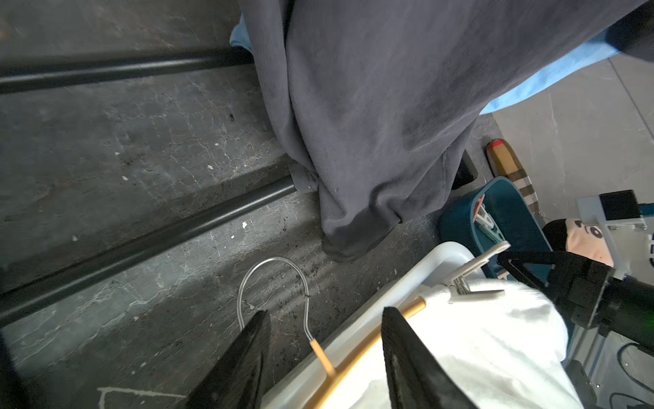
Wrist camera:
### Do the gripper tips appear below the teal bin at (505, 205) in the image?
yes

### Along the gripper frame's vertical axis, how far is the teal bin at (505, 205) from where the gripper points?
108 mm down

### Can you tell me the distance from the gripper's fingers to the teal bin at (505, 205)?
440 mm

